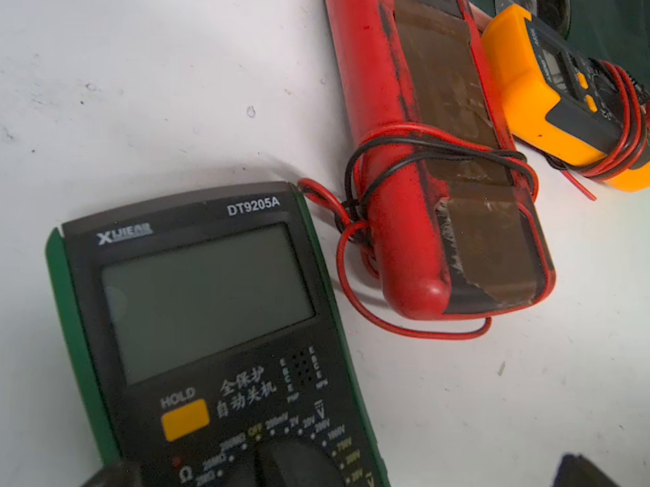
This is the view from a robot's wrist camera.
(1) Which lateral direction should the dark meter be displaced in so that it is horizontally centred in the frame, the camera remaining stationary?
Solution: right
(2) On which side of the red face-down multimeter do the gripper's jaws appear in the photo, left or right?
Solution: left
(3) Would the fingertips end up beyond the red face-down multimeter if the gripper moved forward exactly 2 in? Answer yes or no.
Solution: no
